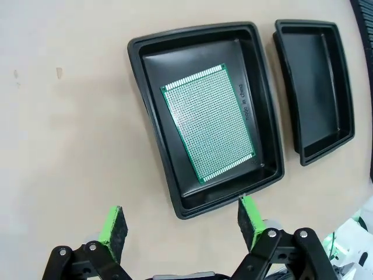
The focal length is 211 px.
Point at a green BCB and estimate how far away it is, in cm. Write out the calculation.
Location: (209, 122)
Edges: (192, 75), (229, 169)
Size in pixels = √((229 − 192)² + (169 − 75)²) = 101 px
Actual size ≈ 11.8 cm
Depth = focal length × actual size ÷ size in pixels = 211 × 11.8 ÷ 101 = 24.7 cm
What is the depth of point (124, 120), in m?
0.21
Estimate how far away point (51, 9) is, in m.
0.17
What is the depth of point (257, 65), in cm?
21.4
